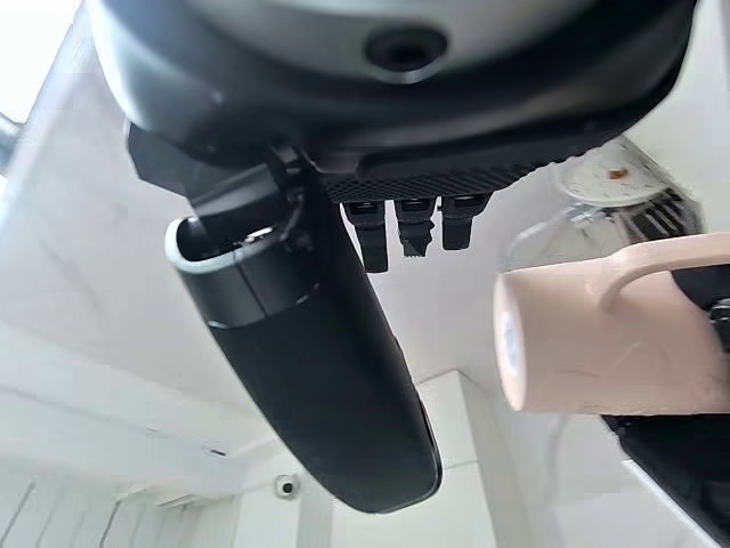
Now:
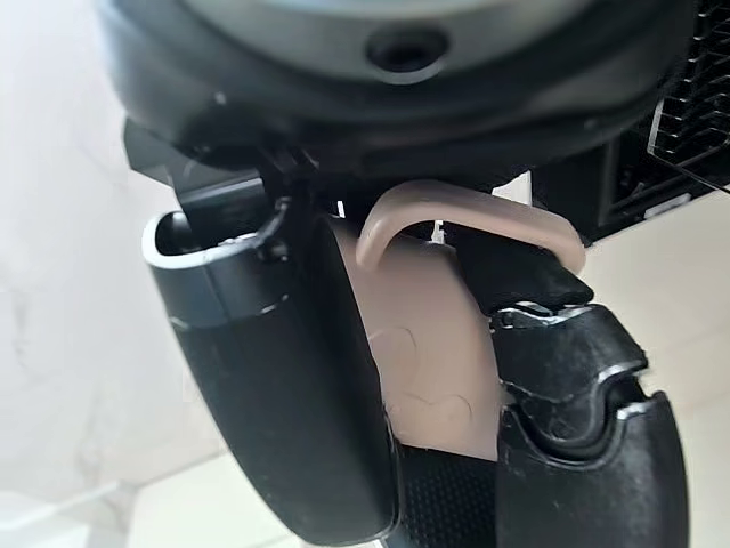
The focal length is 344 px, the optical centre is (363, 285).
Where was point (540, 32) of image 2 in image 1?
on the gripper
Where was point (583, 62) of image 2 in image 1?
on the gripper
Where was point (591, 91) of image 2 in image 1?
on the gripper
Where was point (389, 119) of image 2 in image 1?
on the gripper
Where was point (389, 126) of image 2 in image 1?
on the gripper
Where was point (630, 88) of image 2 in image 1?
on the gripper
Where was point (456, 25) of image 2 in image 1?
on the gripper
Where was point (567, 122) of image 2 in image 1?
on the gripper
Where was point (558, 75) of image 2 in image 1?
on the gripper
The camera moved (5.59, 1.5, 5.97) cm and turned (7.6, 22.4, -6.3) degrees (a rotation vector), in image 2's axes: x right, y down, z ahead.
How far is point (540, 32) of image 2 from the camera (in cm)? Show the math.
Same point in image 1: it moves with the camera, so can't triangulate
Depth ≈ 4.2 cm
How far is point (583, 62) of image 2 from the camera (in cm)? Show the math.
Same point in image 1: it moves with the camera, so can't triangulate
Depth ≈ 4.5 cm
